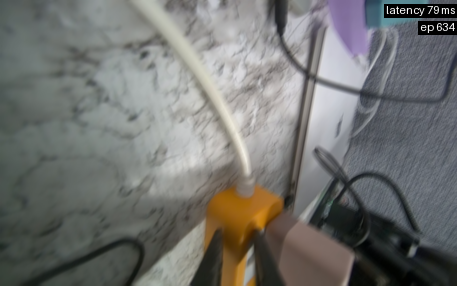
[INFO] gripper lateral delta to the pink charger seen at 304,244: Right 0.038 m
